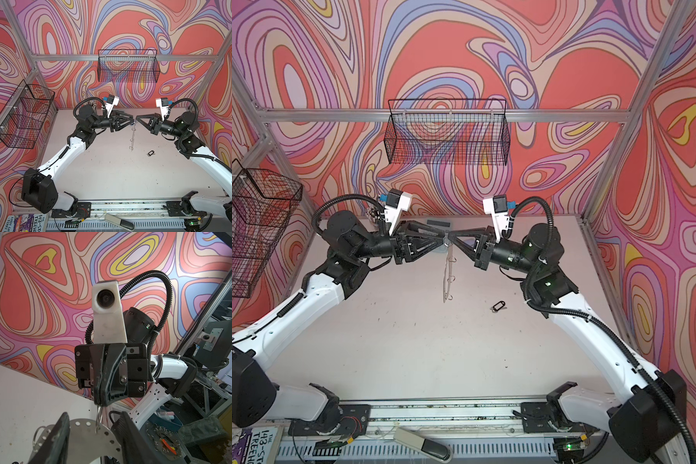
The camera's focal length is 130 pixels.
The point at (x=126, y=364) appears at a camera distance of 185 millimetres.
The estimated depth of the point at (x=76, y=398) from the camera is 686 millimetres.
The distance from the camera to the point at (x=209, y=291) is 727 millimetres.
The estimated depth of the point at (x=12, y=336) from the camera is 606 millimetres.
